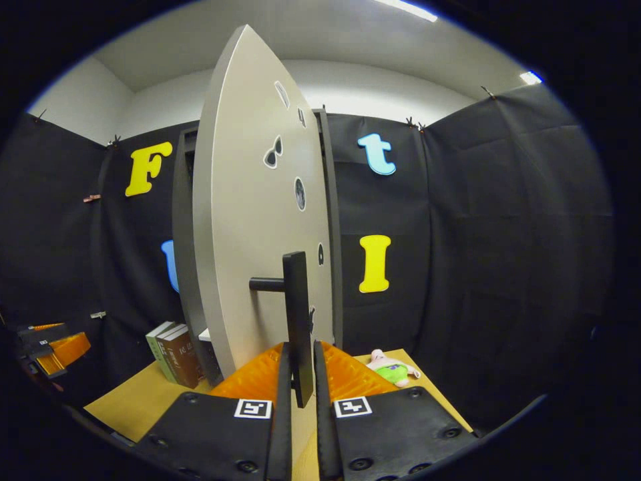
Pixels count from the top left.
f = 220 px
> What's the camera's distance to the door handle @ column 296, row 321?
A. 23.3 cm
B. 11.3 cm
B. 11.3 cm
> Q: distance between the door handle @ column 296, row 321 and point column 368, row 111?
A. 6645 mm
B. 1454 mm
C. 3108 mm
B. 1454 mm
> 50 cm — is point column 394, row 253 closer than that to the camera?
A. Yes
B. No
B. No
